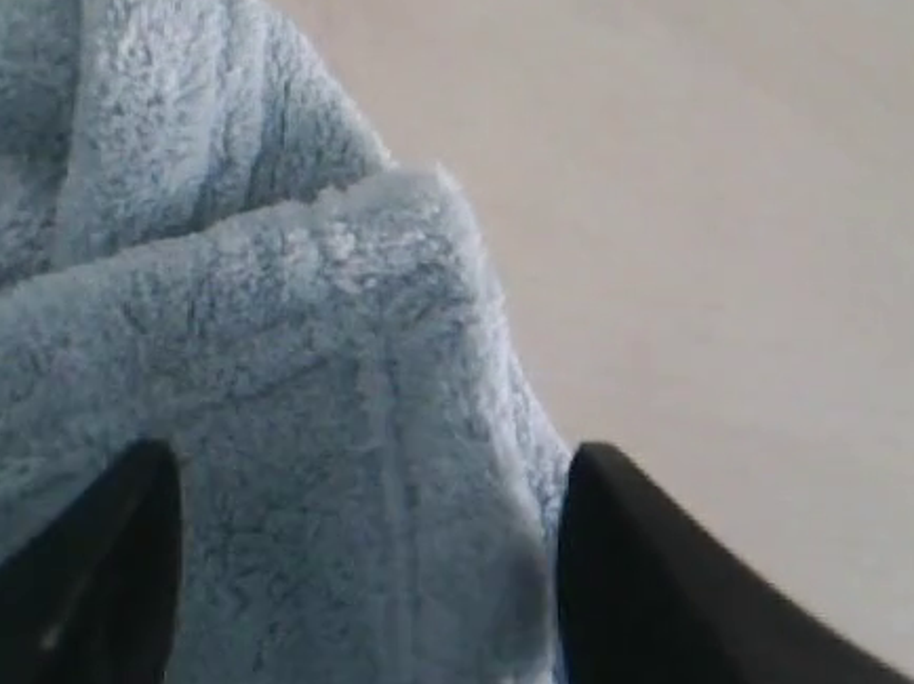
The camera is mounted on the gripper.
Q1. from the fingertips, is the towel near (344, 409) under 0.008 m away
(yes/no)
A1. no

